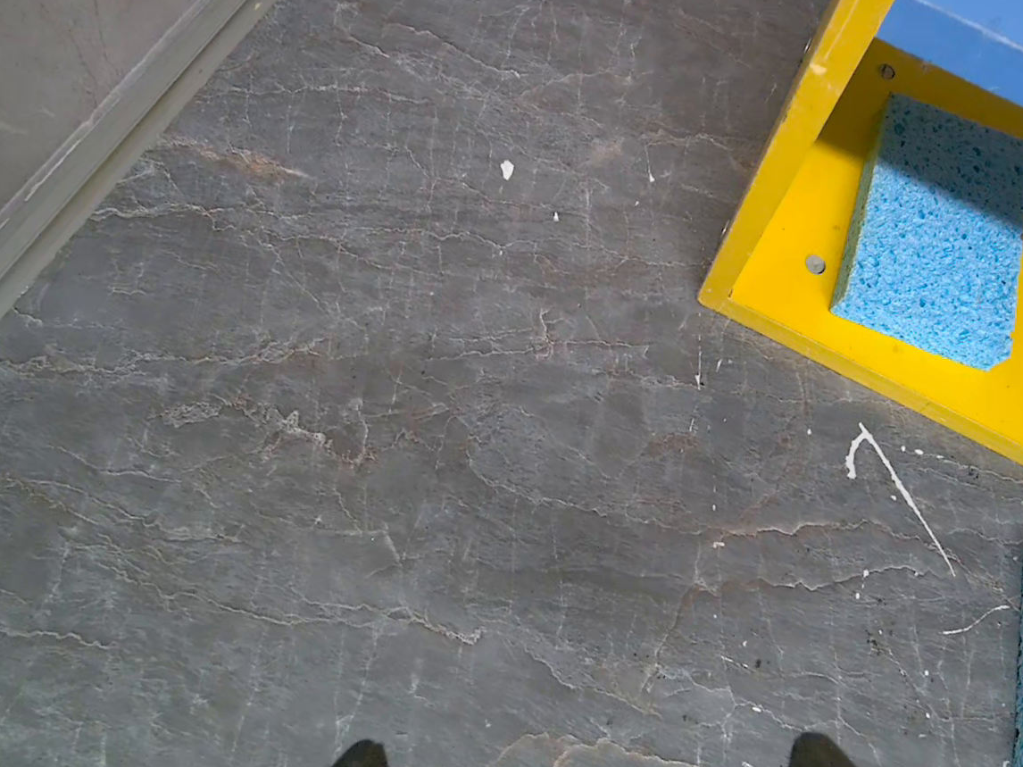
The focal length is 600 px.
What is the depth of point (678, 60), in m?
0.326
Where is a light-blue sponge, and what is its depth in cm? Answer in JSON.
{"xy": [937, 230], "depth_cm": 27.4}
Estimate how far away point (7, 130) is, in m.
0.301
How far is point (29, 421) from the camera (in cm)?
23.5
